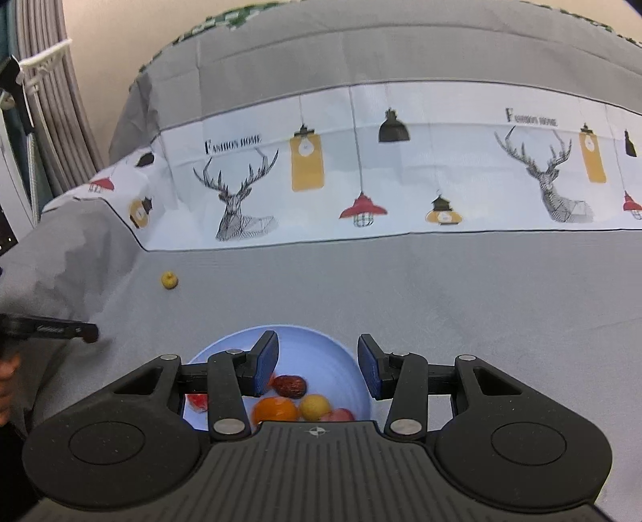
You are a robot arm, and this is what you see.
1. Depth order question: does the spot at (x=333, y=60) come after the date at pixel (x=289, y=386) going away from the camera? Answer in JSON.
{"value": true}
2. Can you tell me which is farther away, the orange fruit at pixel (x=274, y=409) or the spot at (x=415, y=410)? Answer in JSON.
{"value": "orange fruit at pixel (x=274, y=409)"}
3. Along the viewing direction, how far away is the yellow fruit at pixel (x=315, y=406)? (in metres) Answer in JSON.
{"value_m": 0.232}
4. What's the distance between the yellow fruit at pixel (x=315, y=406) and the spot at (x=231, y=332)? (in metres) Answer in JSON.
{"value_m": 0.162}
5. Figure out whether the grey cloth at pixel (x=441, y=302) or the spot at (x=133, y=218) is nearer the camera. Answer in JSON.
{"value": "grey cloth at pixel (x=441, y=302)"}
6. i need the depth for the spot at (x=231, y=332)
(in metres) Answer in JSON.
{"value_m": 0.351}
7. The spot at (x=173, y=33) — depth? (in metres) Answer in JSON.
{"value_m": 0.591}
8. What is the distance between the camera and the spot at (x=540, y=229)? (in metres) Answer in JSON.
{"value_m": 0.398}
